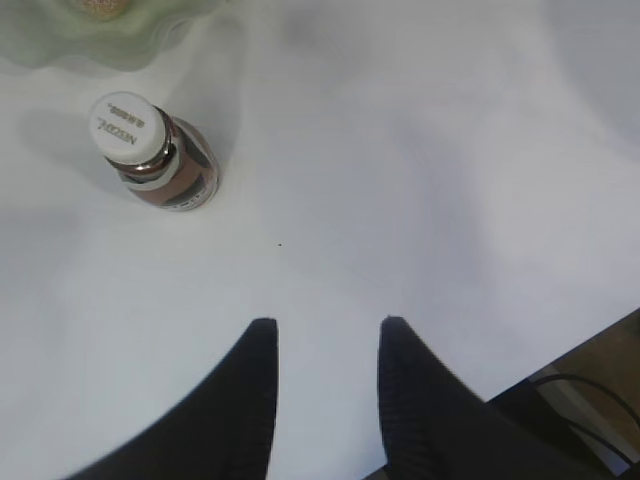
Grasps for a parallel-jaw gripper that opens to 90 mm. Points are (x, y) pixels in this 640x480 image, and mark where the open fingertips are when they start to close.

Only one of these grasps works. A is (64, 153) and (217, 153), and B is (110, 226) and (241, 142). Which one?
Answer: A

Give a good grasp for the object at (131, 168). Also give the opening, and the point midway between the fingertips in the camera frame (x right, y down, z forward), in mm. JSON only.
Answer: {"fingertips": [[110, 191], [189, 107]], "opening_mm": 60, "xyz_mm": [-88, -39, 256]}

